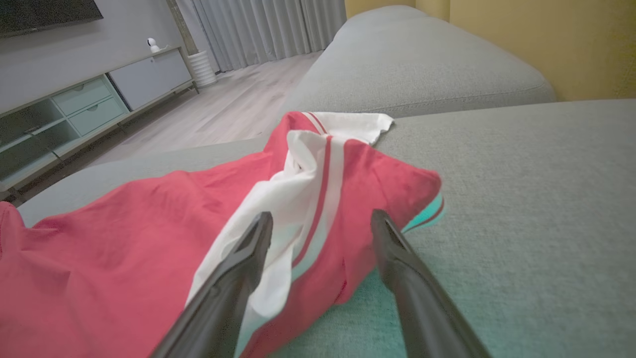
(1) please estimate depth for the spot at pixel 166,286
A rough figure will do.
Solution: 0.16 m, roughly.
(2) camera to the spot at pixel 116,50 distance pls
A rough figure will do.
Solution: Close to 2.15 m.
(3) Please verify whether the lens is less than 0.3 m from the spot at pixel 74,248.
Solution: yes
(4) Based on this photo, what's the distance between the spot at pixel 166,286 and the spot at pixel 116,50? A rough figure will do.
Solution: About 3.00 m, straight-line.
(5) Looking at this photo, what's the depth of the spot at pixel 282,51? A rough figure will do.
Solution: I'd say 3.29 m.
